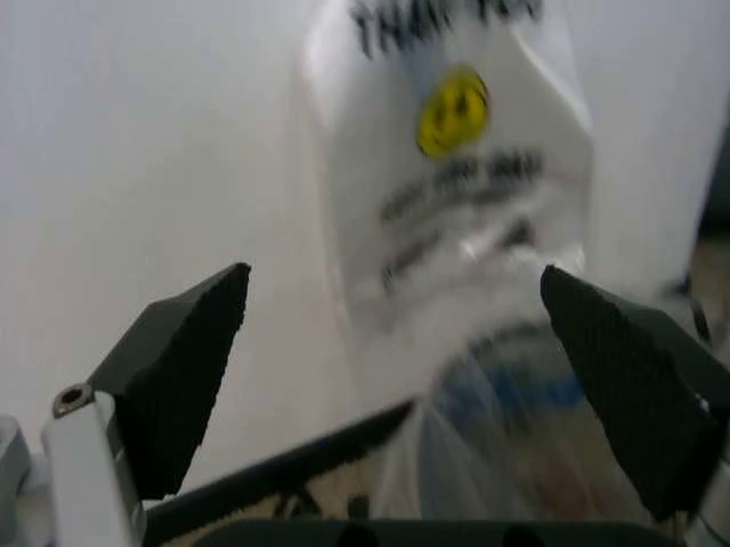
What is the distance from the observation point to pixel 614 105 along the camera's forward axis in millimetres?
498

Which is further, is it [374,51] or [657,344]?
[374,51]

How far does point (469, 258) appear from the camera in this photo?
0.487m

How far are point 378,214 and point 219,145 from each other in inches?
6.60

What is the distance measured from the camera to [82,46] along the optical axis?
307 mm

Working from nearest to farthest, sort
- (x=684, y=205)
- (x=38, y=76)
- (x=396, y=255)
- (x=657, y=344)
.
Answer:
(x=657, y=344), (x=38, y=76), (x=396, y=255), (x=684, y=205)

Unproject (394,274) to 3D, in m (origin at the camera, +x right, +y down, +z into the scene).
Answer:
(0.038, -0.001, 0.444)

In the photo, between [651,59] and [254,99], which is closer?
[254,99]

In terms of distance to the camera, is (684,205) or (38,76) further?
(684,205)

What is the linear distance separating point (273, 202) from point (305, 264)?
0.223 ft

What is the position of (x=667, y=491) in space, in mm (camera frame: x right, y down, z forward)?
(64, 34, 77)

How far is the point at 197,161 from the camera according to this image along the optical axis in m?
0.363

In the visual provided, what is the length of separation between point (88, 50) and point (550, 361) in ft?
1.427

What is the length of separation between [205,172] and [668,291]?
2.623ft

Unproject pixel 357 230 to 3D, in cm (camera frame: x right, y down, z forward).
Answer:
(-0.5, -3.4, 38.4)

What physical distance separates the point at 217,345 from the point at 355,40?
29.1 centimetres

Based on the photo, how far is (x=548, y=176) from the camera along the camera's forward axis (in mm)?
418

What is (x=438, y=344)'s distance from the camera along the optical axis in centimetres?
54.3

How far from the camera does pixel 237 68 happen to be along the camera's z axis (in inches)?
13.69

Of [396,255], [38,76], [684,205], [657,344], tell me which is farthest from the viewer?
[684,205]

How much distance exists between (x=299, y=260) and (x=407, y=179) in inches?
5.57

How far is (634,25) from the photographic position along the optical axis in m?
0.468

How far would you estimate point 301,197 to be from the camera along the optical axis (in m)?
0.407
